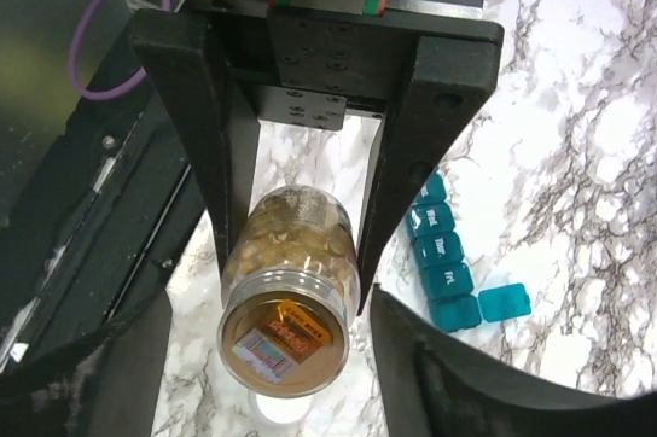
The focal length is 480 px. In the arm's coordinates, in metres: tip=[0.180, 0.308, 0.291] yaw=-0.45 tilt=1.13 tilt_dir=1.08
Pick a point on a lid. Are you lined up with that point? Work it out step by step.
Lid: at (283, 348)
Spot straight below the gripper: (268, 305)
Gap right in the picture ≈ 0.004 m
Gap up in the picture ≈ -0.013 m
Picture right, in the arm's axes = (cos(yaw), sin(yaw)) = (cos(-0.45), sin(-0.45)) = (0.900, -0.435)
Picture up, in the arm's axes = (-sin(yaw), cos(yaw)) = (0.435, 0.900)
Move = gap right * picture right + gap up * picture up = 0.004 * (0.900, -0.435) + (-0.013) * (0.435, 0.900) = (-0.002, -0.013) m
Target = tip + move = (0.180, 0.308) + (-0.002, -0.013) = (0.178, 0.295) m
Length of the move = sqrt((-0.002)^2 + (-0.013)^2) = 0.013 m
Lined up (within 0.02 m)? 0.013 < 0.02, so yes
